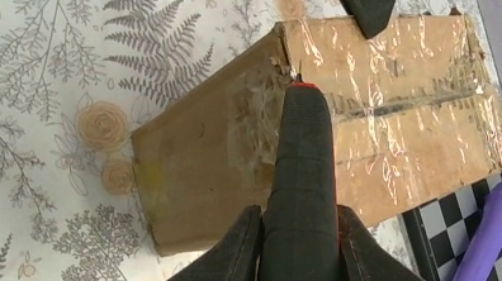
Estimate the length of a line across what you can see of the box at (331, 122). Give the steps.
True size ≈ 26.9 cm
Endpoints: (135, 151), (499, 99)
Apparent size = √((499 − 135)² + (151 − 99)²) = 368 px
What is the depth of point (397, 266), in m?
0.097
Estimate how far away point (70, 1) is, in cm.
38.7
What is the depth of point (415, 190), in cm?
26.7
